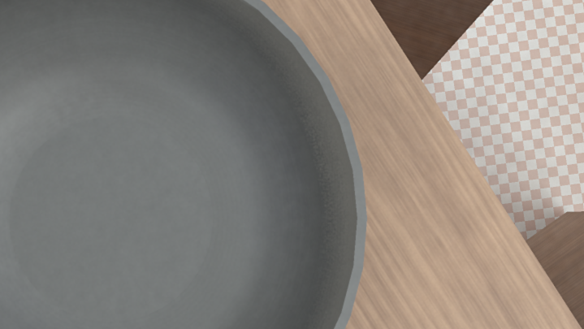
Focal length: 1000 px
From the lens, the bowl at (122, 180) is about 0.351 meters away.
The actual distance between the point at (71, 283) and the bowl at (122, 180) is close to 0.040 meters.
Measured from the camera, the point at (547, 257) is 0.731 meters away.
